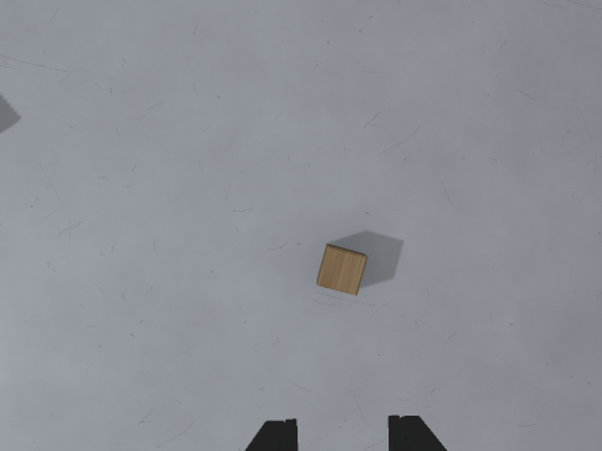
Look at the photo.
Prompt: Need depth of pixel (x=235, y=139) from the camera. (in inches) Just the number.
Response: 15.7

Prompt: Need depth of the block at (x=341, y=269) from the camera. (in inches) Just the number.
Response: 14.7

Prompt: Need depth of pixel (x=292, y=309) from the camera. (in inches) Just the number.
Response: 15.9

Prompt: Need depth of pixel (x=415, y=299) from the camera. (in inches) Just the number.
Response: 15.8

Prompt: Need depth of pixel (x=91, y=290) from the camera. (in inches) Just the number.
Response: 15.9

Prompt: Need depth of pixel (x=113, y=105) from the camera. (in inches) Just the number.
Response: 15.7

